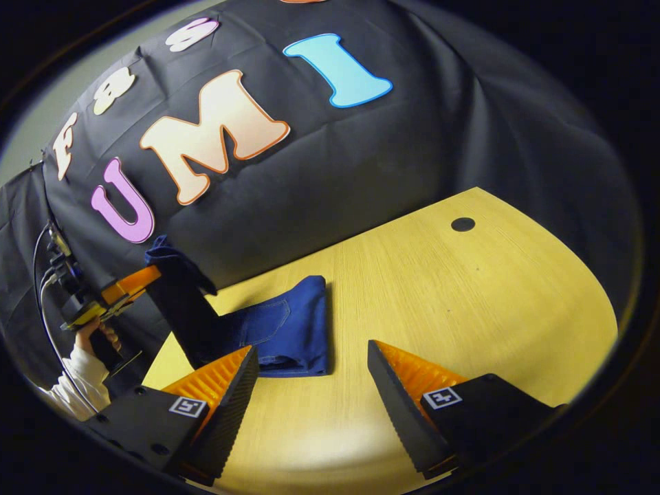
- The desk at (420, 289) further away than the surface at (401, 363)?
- yes
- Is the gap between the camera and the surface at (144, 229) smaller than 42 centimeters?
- no
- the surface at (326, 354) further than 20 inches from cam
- no
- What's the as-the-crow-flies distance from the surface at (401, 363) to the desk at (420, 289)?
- Approximately 27.2 centimeters.
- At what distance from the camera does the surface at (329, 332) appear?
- It's 37.6 centimeters away.
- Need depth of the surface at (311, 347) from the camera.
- Around 32.5 centimeters.
